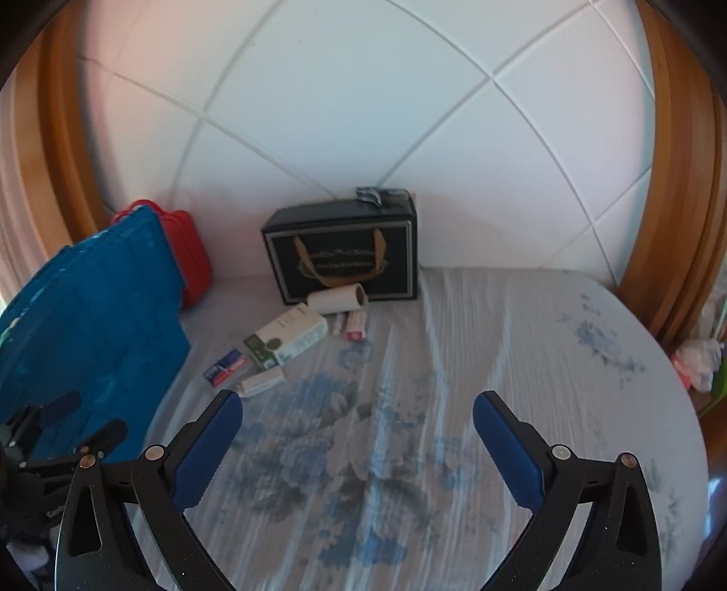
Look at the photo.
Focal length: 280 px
point <168, 392> depth value: 40.5 cm
the pink-labelled tube @ <356, 325> depth value: 46.9 cm
point <321, 401> depth value: 37.7 cm
the red case @ <188, 252> depth value: 53.3 cm
point <517, 481> depth value: 6.5 cm
